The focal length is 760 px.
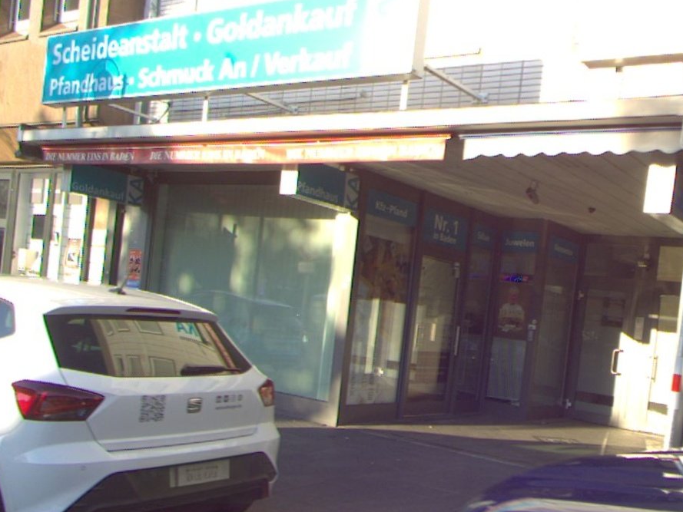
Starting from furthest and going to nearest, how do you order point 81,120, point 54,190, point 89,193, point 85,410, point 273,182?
1. point 54,190
2. point 81,120
3. point 89,193
4. point 273,182
5. point 85,410

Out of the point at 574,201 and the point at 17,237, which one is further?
the point at 17,237

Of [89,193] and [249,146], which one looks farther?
[89,193]

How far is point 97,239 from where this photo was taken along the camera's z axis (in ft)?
41.3

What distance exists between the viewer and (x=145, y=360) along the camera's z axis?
14.1ft

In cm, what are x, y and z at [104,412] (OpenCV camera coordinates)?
(-115, 75, 397)

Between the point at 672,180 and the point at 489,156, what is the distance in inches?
61.4

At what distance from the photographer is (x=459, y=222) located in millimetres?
10698

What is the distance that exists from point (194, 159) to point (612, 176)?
4603mm

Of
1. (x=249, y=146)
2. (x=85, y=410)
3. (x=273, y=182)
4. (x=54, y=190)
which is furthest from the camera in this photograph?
(x=54, y=190)

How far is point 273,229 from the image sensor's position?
34.3ft

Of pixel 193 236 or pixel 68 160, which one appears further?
pixel 193 236

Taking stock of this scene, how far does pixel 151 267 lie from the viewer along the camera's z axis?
38.0ft

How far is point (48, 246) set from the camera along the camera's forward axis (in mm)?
13428

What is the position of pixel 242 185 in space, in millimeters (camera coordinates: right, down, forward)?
(-1229, -867, 10500)

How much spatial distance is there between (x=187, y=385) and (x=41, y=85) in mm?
9839

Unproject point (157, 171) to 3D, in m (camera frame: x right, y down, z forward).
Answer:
(-2.50, -1.11, 11.58)

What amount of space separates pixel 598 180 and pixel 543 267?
3.41 meters

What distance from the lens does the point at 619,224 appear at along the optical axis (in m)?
10.3

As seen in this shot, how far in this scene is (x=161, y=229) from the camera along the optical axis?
12.0m

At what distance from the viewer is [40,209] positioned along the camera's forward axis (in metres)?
14.4

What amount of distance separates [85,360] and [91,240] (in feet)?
29.4

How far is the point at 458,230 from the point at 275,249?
2.51 m
